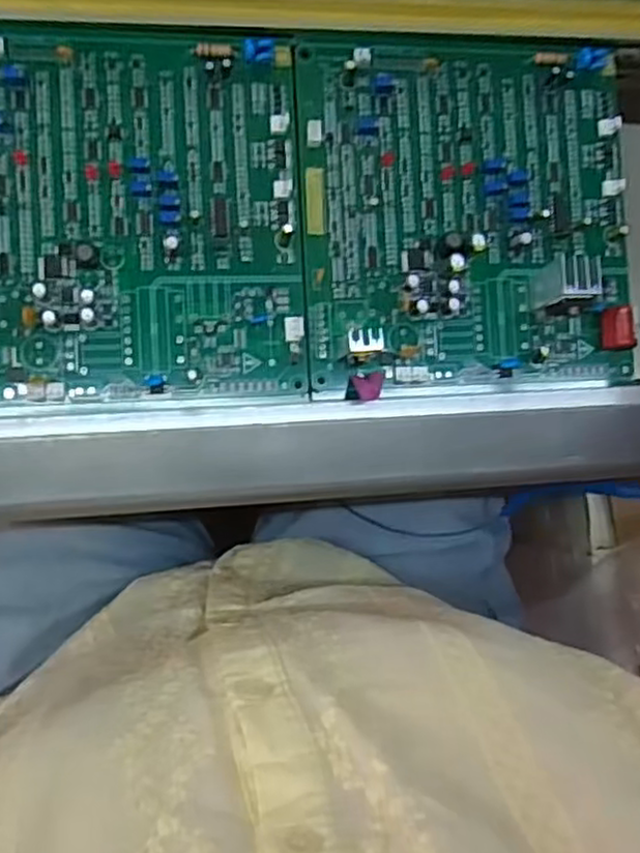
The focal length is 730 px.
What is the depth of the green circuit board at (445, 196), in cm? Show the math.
Opposite edges: (464, 44), (464, 381)
Actual span ≈ 17.6 cm
Apparent span = 381 - 44 = 337 px
Distance = focal length × actual span / apparent span = 730 × 17.6 / 337 = 38.1 cm
